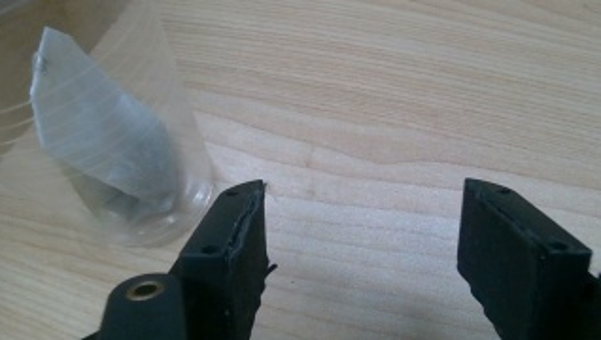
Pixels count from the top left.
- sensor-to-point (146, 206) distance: 13.8cm
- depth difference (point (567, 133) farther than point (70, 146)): 3.9cm
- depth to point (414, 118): 16.1cm
